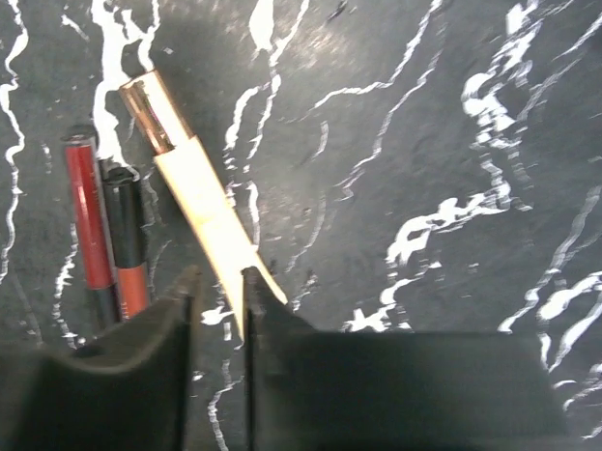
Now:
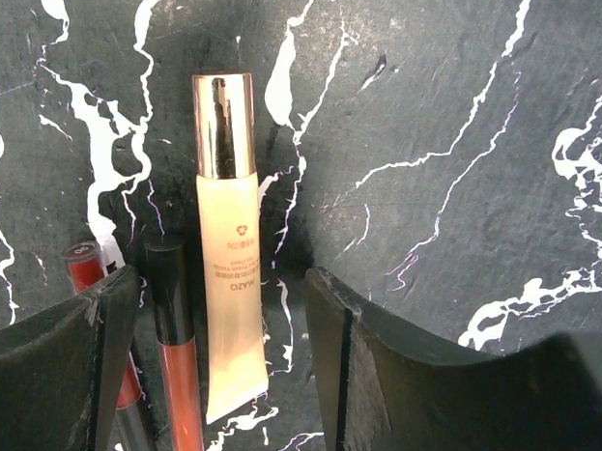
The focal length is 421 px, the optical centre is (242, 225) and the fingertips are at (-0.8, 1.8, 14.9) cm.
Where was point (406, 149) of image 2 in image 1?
[357, 78]
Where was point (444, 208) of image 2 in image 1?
[384, 130]
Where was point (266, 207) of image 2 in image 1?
[244, 118]
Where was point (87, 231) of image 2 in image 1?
[91, 125]
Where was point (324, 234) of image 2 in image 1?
[290, 144]
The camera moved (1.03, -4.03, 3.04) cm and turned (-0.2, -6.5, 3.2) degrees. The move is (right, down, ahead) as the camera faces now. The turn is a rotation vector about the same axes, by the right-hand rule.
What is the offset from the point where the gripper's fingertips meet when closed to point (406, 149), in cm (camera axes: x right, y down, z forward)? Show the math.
Match in image 1: (357, 78)
Lens distortion: small
Corrected for the turn = (357, 78) rotated by (0.2, 6.5, -3.2) degrees = (401, 63)
Shift in y = 63 − 149 = -86 px
Pixels from centre = 63 − 225 = -162 px
Depth = (focal length × move down − pixels from centre × move ahead) ÷ shift = (421 × (-4.03) − (-162) × 3.04) ÷ (-86) = (-1696.63 − (-492.48)) ÷ (-86) = -1204.15 ÷ (-86) = 14.0 cm
Right of the camera = (x − centre x) × depth ÷ focal length = (406 − 242) × 14.0 ÷ 421 = 5.5 cm
Down from the camera = (y − centre y) × depth ÷ focal length = (149 − 225) × 14.0 ÷ 421 = -2.5 cm
Offset = (right, down, depth) − fingertips = (5.5, -2.5, 14.0) − (-0.8, 1.8, 14.9) = (6.3, -4.3, -0.9) cm
If I closed now, would that point be between the fingertips? no
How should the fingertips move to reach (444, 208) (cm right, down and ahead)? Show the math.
Match in image 1: (384, 130)
Lens distortion: small
Corrected for the turn = (384, 130) rotated by (0.2, 6.5, -3.2) degrees = (434, 115)
Shift in y = 115 − 208 = -93 px
Pixels from centre = 115 − 225 = -110 px
Depth = (focal length × move down − pixels from centre × move ahead) ÷ shift = (421 × (-4.03) − (-110) × 3.04) ÷ (-93) = (-1696.63 − (-334.4)) ÷ (-93) = -1362.23 ÷ (-93) = 14.6 cm
Right of the camera = (x − centre x) × depth ÷ focal length = (444 − 242) × 14.6 ÷ 421 = 7.0 cm
Down from the camera = (y − centre y) × depth ÷ focal length = (208 − 225) × 14.6 ÷ 421 = -0.6 cm
Offset = (right, down, depth) − fingertips = (7.0, -0.6, 14.6) − (-0.8, 1.8, 14.9) = (7.8, -2.4, -0.3) cm
If I closed now, would that point be between the fingertips? no
